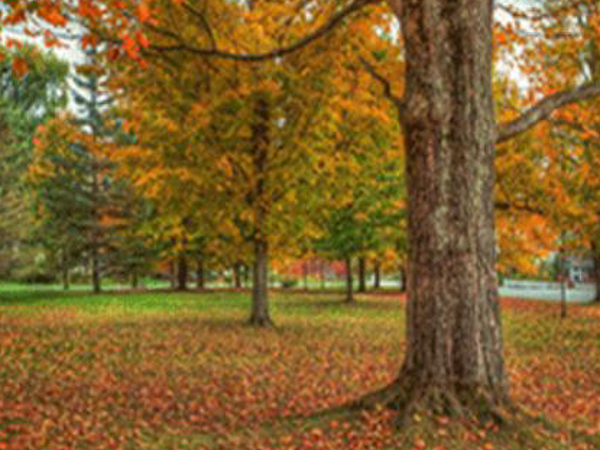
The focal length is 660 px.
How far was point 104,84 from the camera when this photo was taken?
43.8ft

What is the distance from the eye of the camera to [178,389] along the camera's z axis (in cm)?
901

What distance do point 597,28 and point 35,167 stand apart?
28.7 meters

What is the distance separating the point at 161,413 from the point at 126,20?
5111 millimetres

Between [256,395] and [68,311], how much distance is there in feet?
49.5

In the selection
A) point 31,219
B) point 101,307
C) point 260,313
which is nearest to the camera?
point 260,313

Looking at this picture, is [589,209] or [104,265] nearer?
[589,209]

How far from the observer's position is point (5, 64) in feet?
142

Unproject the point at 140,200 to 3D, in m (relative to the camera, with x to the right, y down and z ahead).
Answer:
(-8.56, -1.32, 34.67)

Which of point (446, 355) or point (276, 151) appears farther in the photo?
point (276, 151)

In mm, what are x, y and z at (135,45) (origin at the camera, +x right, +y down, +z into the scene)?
(-1815, -1972, 7102)

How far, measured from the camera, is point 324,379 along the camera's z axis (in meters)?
9.93

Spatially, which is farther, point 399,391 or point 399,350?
point 399,350

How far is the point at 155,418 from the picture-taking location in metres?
7.45

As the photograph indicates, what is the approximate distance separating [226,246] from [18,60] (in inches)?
493

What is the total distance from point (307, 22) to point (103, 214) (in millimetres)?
21917

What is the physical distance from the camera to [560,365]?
1192 centimetres

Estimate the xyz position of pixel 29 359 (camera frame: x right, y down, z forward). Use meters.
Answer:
(-4.93, 2.46, 11.52)

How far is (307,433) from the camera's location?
6.52m

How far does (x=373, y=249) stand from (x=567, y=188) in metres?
7.03

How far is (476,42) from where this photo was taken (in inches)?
252

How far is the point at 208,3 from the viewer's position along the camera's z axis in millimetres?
12411

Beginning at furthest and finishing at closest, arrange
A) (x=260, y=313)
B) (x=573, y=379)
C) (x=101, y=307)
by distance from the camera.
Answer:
1. (x=101, y=307)
2. (x=260, y=313)
3. (x=573, y=379)
